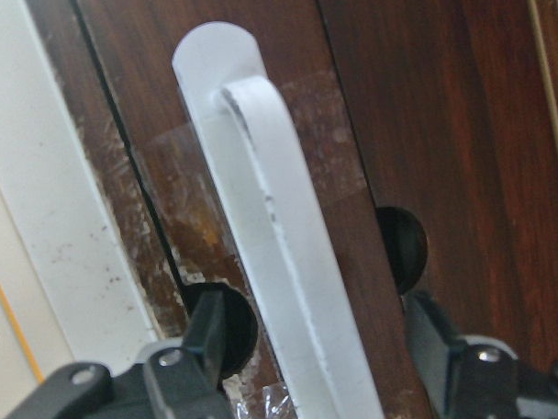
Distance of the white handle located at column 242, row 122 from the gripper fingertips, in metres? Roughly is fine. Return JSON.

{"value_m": 0.07}

